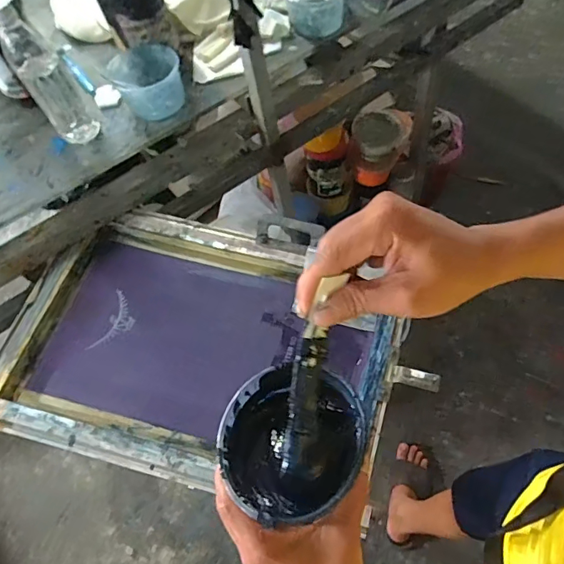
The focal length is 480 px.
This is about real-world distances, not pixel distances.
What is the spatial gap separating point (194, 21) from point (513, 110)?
1408 mm

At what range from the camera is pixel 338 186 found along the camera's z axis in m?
1.290

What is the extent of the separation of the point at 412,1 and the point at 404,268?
87.6 cm

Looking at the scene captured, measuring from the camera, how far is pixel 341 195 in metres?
1.317

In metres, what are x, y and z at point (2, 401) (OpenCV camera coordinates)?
(-0.401, 0.175, 0.737)

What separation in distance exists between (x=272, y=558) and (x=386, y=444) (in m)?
1.086

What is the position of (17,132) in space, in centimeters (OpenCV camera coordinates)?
(-44.9, -25.6, 88.1)

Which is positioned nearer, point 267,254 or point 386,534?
point 267,254

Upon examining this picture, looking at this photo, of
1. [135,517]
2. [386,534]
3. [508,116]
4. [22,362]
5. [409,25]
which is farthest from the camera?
[508,116]

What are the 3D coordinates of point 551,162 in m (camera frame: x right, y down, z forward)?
(1.075, -0.475, 1.792)

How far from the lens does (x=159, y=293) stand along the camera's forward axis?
82.0cm

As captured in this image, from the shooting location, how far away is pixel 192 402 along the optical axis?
0.737 meters

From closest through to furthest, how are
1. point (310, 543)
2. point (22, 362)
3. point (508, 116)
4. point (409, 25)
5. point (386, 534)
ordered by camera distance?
point (310, 543) → point (22, 362) → point (409, 25) → point (386, 534) → point (508, 116)

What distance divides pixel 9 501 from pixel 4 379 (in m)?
0.849

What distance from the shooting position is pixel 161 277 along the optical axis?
0.831m

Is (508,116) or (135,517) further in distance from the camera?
(508,116)

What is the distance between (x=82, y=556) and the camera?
1310 millimetres

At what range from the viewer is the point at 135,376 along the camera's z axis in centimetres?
76.3

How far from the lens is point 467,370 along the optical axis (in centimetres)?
138.5

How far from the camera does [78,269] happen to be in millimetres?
860

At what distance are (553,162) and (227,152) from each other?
1491mm

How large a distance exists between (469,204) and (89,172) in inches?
52.37

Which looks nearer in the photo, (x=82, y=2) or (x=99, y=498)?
(x=82, y=2)
